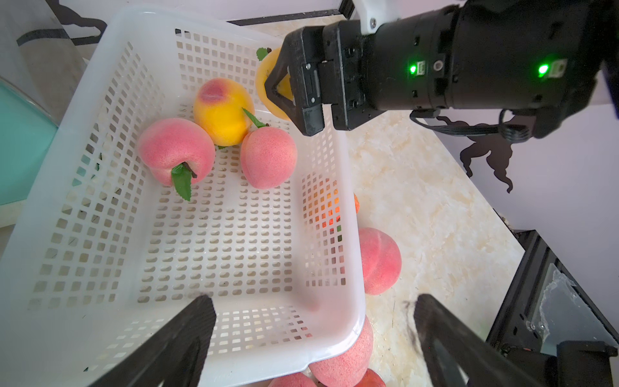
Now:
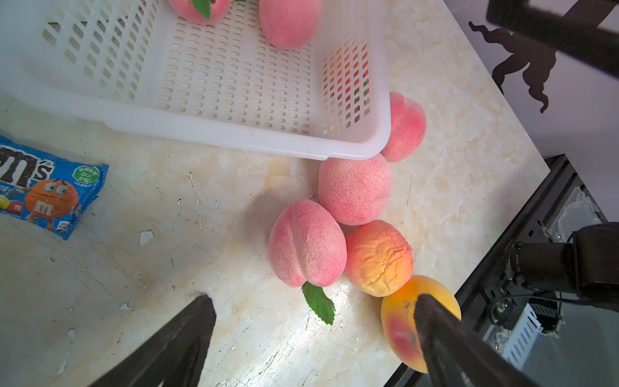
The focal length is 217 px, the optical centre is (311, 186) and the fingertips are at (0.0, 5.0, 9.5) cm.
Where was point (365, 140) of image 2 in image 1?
[342, 329]
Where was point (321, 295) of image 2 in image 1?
out of view
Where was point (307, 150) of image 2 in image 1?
[285, 369]
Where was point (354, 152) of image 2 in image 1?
[331, 350]
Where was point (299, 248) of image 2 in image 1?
out of view
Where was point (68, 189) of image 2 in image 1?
out of view
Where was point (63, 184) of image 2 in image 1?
out of view
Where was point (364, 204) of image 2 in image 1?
[347, 379]
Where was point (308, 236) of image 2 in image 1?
out of view
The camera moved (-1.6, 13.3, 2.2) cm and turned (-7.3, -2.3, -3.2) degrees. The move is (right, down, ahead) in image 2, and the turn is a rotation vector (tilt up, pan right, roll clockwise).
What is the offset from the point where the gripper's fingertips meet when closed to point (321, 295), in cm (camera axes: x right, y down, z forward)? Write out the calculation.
Match in image 1: out of view, so can't triangulate
Estimated depth ≈ 18.3 cm
Right of the camera ≈ 0.8 cm
Down from the camera ≈ 8.6 cm
Offset = (right, down, depth) − fingertips = (0.8, 8.6, 18.3) − (0.0, 5.0, 9.5) = (0.8, 3.6, 8.8) cm
Would closing now pinch that exact spot? no
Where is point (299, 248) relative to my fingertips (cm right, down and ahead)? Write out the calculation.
Match in image 1: out of view, so can't triangulate
Estimated depth ≈ 18.0 cm
Right of the camera ≈ -1.0 cm
Down from the camera ≈ 4.8 cm
Offset = (right, down, depth) − fingertips = (-1.0, 4.8, 18.0) − (0.0, 5.0, 9.5) = (-1.0, -0.2, 8.5) cm
Would closing now pinch that exact spot? no
